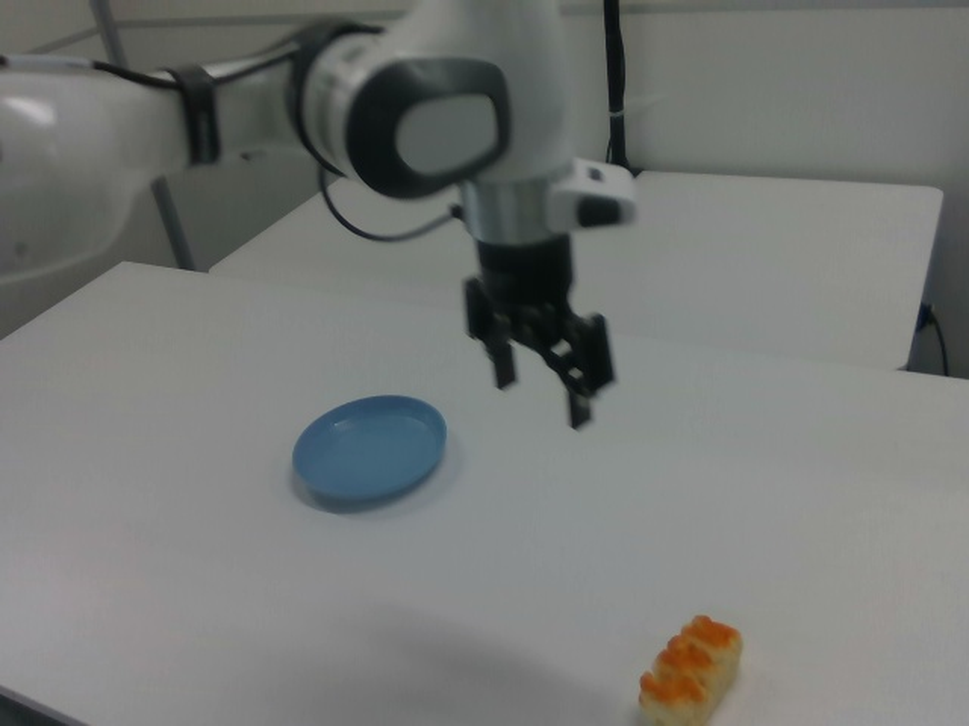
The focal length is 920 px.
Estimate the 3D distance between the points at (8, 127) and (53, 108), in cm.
2.7
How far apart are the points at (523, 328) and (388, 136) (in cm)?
21.7
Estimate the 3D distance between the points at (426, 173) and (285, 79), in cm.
14.0
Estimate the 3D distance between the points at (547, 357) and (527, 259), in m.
0.087
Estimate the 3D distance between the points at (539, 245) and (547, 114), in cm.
10.1
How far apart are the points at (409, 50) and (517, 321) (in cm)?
24.6
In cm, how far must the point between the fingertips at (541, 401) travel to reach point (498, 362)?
5.1
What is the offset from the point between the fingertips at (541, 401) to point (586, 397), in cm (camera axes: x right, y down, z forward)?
3.3, -0.6, -5.1
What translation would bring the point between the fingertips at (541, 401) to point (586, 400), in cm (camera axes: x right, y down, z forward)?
3.3, -0.3, -5.2
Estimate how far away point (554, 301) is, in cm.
70.1
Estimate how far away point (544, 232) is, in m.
0.662
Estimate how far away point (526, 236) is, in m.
0.660
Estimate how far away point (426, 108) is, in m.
0.563
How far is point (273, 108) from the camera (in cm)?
64.5
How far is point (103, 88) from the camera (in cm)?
53.8
